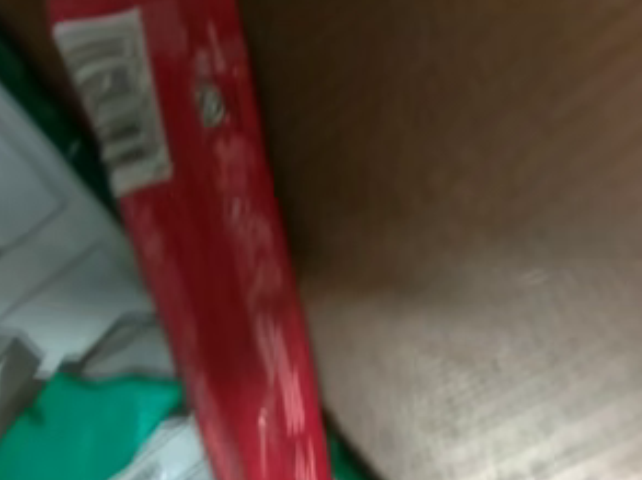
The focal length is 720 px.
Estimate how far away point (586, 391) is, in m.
0.155
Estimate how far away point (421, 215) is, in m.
0.145
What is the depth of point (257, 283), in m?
0.137
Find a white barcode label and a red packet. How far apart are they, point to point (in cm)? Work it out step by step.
White barcode label: pixel (99, 40), depth ~ 12.4 cm
Red packet: pixel (147, 36), depth ~ 12.4 cm
Difference across the image ~ 0.8 cm
Depth difference = 12.4 - 12.4 = 0.0 cm
Total distance = sqrt(difference across the image**2 + depth difference**2) = sqrt(0.8**2 + 0.0**2) = 0.8 cm
